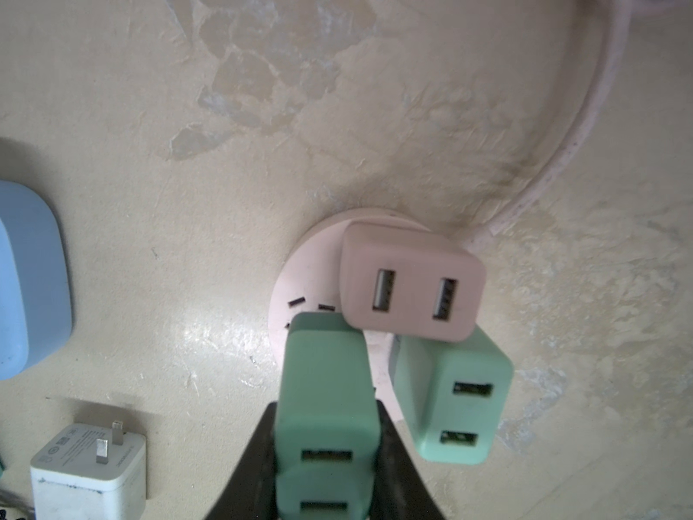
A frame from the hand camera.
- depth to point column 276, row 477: 72 millimetres
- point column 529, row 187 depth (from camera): 144 millimetres
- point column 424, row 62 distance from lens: 139 millimetres
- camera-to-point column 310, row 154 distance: 147 millimetres
